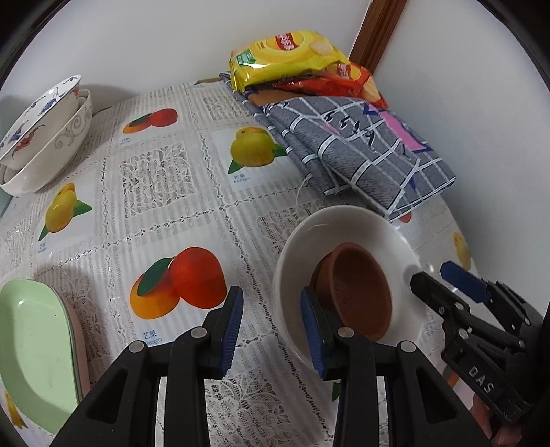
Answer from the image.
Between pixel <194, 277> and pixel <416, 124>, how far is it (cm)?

Looks like 53.9cm.

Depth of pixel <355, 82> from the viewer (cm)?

The camera is 26.5cm from pixel <355, 82>.

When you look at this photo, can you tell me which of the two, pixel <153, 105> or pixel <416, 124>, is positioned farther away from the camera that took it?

Pixel <416, 124> lies farther out.

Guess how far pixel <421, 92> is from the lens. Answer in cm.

Somewhere near 29.7cm.

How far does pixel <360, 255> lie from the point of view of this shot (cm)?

Close to 14.6cm.

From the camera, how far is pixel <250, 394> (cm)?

It's 13.1cm away.

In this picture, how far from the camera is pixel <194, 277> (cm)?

Looks like 16.1cm.

